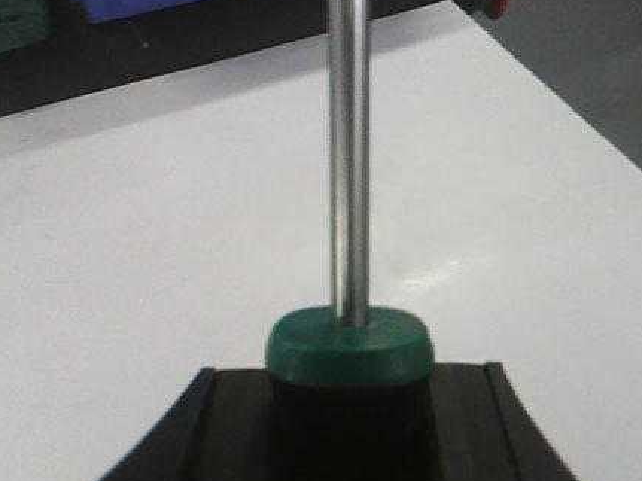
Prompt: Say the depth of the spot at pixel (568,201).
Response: Roughly 69.5 centimeters from the viewpoint.

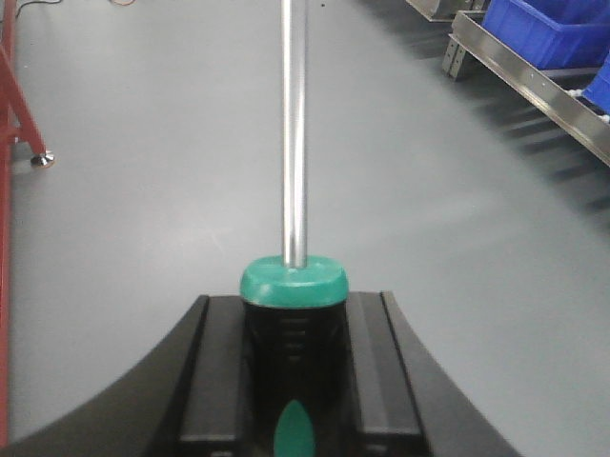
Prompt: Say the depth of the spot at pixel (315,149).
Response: Roughly 174.1 centimeters from the viewpoint.

